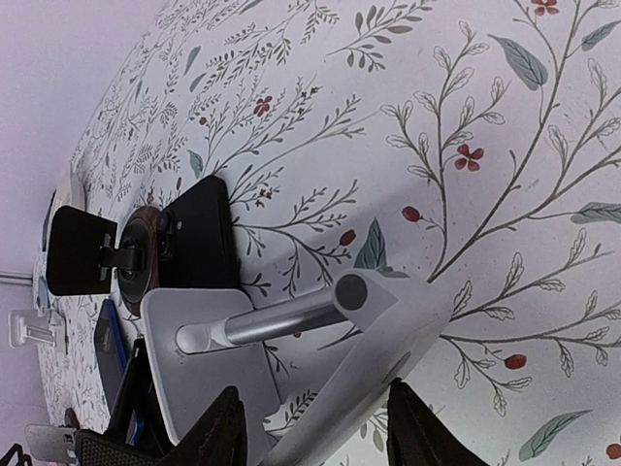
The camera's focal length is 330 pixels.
(1) dist the spot at (244, 307) to the spot at (175, 405) in centimetres? Roughly is fine.
Solution: 6
(2) If I'm looking through this camera, how far away is the spot at (244, 307) in centimetres? Roughly is fine.
Solution: 16
(3) Find the distance between the spot at (329, 355) and the spot at (62, 16). Answer in centimetres. Roughly is fine.
Solution: 51
(4) Which is nearer to the camera, would you say: the spot at (175, 405) or the spot at (277, 141)?
Solution: spot at (175, 405)
(5) For my depth test, please say which of the spot at (479, 55) and the spot at (298, 262) is the farther object.
Solution: spot at (298, 262)
(6) Between the spot at (329, 355) and the spot at (62, 16), what's closest to the camera?
Solution: spot at (329, 355)
